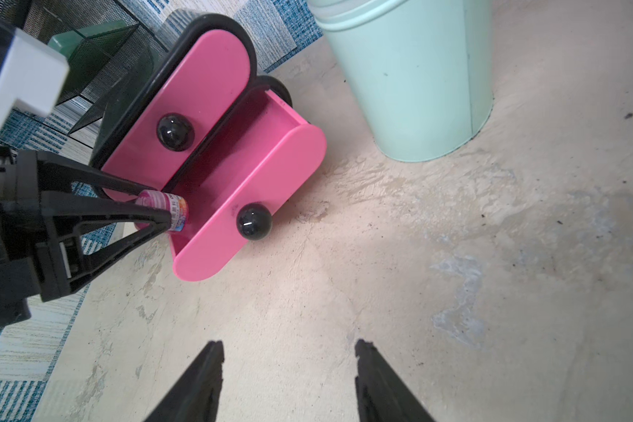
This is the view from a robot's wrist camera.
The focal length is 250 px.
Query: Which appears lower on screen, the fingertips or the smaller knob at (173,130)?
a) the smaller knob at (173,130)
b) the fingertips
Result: b) the fingertips
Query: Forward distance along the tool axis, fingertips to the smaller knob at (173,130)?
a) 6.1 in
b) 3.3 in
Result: a) 6.1 in
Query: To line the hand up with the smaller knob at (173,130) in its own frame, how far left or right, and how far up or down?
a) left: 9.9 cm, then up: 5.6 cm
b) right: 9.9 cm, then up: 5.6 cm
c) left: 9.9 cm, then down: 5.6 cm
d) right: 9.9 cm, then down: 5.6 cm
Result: a) left: 9.9 cm, then up: 5.6 cm
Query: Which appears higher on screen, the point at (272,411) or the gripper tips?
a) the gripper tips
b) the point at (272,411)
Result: a) the gripper tips
